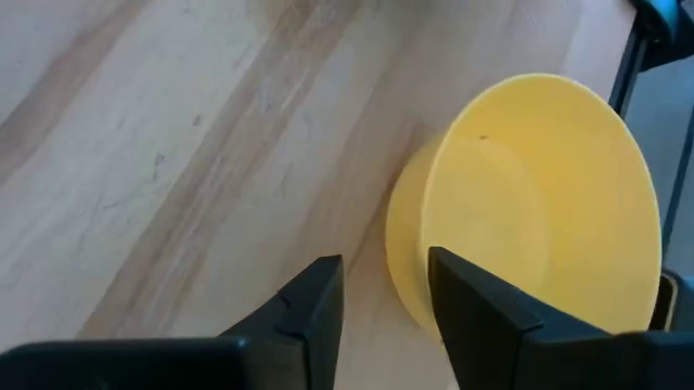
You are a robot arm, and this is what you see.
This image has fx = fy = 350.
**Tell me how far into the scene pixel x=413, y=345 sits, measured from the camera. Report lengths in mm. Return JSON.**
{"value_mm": 151}

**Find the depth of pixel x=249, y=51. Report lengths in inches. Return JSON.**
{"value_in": 5.1}

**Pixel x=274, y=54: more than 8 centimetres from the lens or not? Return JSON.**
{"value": true}

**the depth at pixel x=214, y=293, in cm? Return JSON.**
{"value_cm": 12.0}

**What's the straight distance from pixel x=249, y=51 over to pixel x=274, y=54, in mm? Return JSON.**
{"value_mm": 9}

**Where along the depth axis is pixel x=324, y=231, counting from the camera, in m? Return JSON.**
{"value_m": 0.138}

